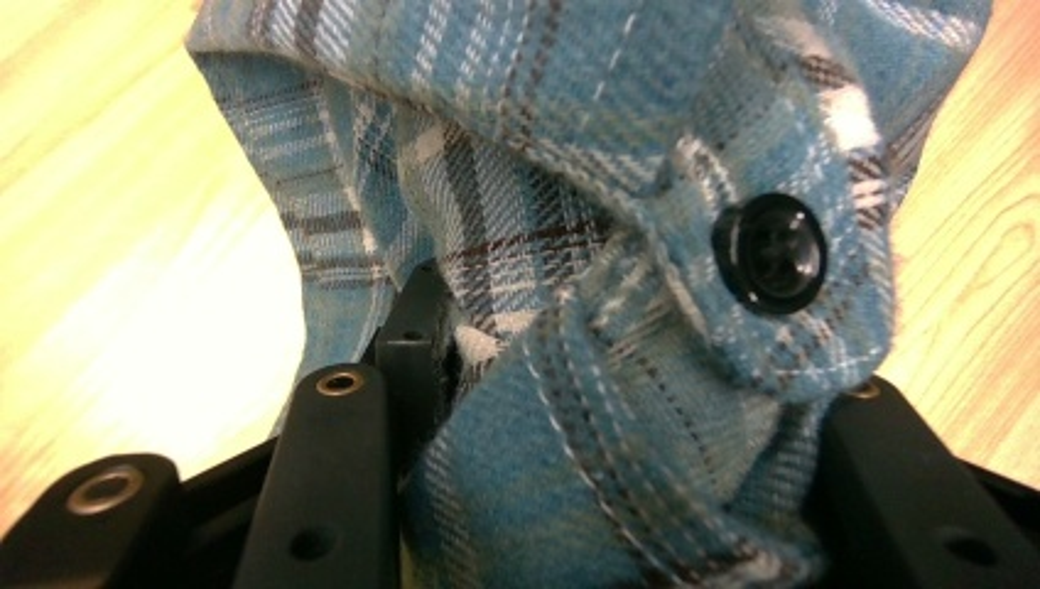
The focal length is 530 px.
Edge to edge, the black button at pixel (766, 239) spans 0.012 meters.
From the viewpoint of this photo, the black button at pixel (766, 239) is 0.056 meters away.
